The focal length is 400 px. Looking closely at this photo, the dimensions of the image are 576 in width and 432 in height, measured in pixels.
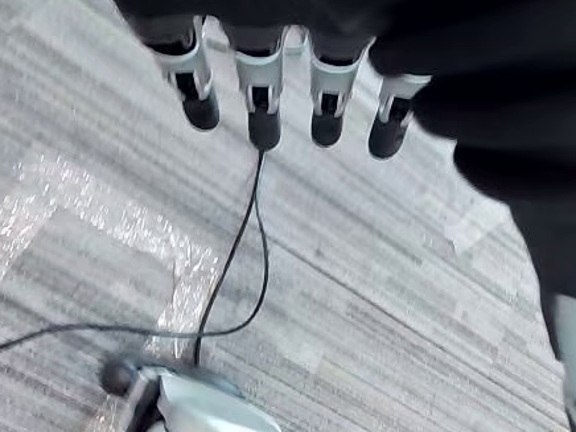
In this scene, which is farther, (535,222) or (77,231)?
(77,231)

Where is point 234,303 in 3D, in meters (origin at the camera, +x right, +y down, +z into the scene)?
(-0.080, 0.133, 0.639)

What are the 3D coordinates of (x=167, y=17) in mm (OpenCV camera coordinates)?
(-25, -41, 85)

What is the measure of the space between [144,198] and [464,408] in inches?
25.24

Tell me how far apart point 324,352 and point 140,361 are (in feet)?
0.880

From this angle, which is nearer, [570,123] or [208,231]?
[570,123]

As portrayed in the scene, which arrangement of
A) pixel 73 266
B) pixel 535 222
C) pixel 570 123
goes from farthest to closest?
pixel 73 266 > pixel 535 222 > pixel 570 123

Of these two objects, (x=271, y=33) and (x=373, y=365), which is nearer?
(x=271, y=33)

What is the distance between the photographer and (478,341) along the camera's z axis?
27.89 inches

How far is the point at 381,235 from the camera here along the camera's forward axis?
0.698 m

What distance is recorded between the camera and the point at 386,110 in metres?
0.180

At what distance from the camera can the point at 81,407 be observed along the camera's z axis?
592 millimetres

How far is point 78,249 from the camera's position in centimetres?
60.8

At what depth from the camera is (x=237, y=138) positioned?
0.672m

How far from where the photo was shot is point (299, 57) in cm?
70.9

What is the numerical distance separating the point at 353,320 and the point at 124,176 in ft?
1.385

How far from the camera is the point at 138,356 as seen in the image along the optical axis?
2.000ft

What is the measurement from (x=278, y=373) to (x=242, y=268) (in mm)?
169

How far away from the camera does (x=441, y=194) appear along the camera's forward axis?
0.729 meters

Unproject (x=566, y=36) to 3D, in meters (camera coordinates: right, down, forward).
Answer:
(0.048, -0.031, 0.063)

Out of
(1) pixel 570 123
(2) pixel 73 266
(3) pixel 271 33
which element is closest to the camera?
(1) pixel 570 123

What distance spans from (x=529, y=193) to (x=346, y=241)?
59.6 cm

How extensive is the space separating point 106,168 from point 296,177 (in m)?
0.284
